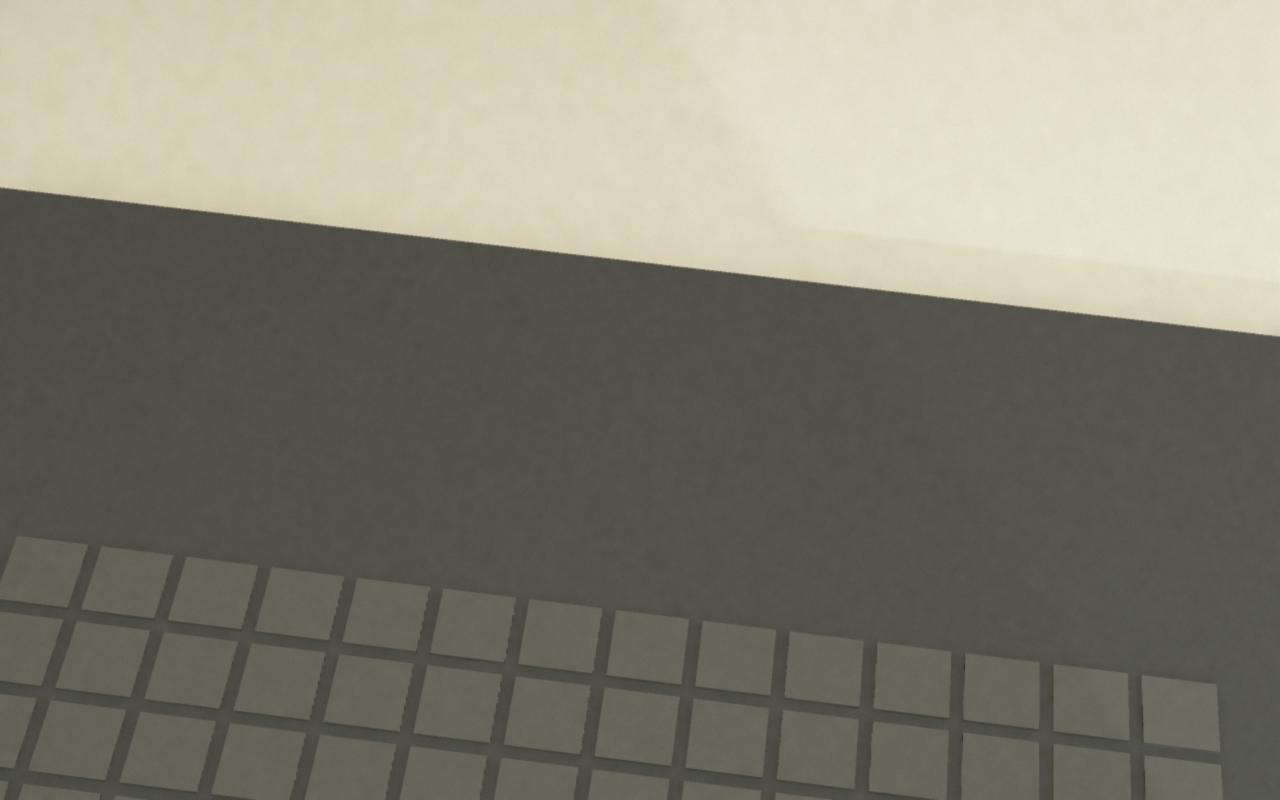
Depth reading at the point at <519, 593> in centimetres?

Roughly 43.4 centimeters

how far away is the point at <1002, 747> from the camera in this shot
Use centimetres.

Roughly 41.5 centimeters

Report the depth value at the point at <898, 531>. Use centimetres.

Roughly 44.7 centimeters

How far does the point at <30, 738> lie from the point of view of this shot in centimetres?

Roughly 41.0 centimeters

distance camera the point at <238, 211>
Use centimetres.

Roughly 51.1 centimeters

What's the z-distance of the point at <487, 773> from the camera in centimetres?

Roughly 40.9 centimeters

